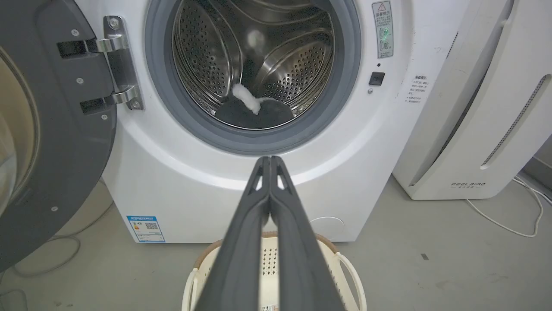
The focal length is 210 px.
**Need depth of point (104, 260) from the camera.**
Roughly 0.536 m

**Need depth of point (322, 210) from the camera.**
Roughly 0.514 m

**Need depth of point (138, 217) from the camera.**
Roughly 0.492 m

